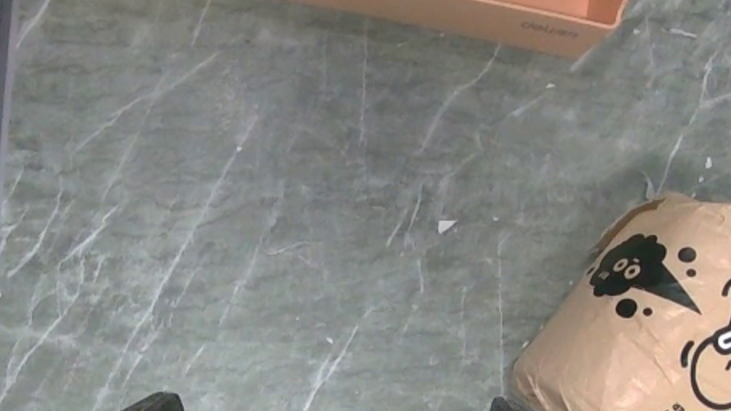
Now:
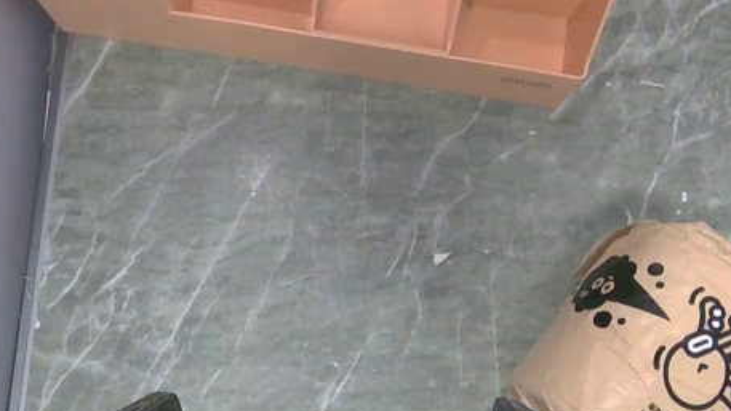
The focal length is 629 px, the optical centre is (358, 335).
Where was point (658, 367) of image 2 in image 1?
[685, 364]
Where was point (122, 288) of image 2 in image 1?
[92, 255]
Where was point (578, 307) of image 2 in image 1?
[597, 291]
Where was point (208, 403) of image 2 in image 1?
[192, 382]
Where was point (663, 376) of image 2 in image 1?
[689, 374]
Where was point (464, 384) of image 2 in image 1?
[466, 362]
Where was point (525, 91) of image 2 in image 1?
[546, 39]
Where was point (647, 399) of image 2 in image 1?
[671, 398]
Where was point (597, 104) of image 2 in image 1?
[622, 55]
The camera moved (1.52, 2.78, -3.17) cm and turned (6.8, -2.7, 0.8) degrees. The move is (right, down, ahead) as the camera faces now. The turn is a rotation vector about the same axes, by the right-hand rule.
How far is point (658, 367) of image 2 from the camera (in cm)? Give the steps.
Match in image 1: (685, 364)
Lens distortion: small
Without the rotation = (685, 364) rotated by (-6.8, 2.7, -0.8) degrees = (729, 436)
Parallax in x = 729 - 658 = 71 px
Pixels from centre = 729 - 358 = 371 px
Depth = (focal length * move right - pixels from centre * move ahead) / parallax = (629 * 1.52 - 371 * (-3.17)) / 71 = (956.08 - (-1176.07)) / 71 = 2132.15 / 71 = 30.0 cm
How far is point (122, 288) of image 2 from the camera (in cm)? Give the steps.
Match in image 1: (92, 255)
Lens distortion: small
Without the rotation = (92, 255) rotated by (-6.8, 2.7, -0.8) degrees = (128, 334)
Parallax in y = 334 - 288 = 46 px
Pixels from centre = 334 - 335 = -1 px
Depth = (focal length * move down - pixels from centre * move ahead) / parallax = (629 * 2.78 - (-1) * (-3.17)) / 46 = (1748.62 - 3.17) / 46 = 1745.45 / 46 = 37.9 cm
